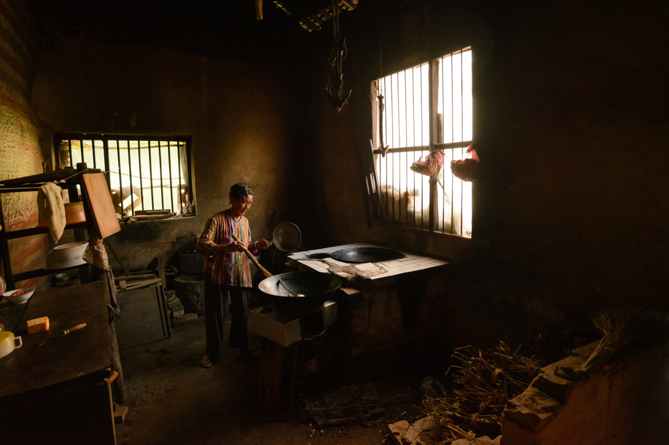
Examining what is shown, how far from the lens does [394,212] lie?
5.29 meters

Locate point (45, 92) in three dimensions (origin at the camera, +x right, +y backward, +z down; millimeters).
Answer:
(-4234, -5262, -1909)

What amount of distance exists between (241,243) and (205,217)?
262cm

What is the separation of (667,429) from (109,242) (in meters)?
7.03

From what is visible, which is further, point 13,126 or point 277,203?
point 277,203

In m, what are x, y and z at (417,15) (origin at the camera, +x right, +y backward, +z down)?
(1.05, -4.52, -2.61)

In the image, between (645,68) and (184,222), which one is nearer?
(645,68)

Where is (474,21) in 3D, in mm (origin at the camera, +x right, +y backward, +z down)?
(1487, -3814, -2136)

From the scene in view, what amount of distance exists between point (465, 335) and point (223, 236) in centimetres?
318

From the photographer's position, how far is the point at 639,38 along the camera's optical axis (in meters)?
2.65

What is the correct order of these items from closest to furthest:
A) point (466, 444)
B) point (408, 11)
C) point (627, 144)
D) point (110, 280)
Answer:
point (466, 444)
point (627, 144)
point (110, 280)
point (408, 11)

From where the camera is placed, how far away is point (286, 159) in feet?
24.0

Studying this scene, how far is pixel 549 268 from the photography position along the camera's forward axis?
3395 millimetres

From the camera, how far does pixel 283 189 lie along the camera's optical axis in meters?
7.34

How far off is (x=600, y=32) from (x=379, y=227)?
11.2 ft

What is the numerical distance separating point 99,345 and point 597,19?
4.26 m

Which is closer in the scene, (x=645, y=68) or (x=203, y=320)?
(x=645, y=68)

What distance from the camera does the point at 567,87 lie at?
3.12 metres

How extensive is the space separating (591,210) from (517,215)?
683 mm

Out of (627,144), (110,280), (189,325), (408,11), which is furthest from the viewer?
(189,325)

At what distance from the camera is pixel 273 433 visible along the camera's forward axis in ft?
11.0

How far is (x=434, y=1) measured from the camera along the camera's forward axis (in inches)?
169

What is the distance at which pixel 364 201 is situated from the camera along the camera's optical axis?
563 cm
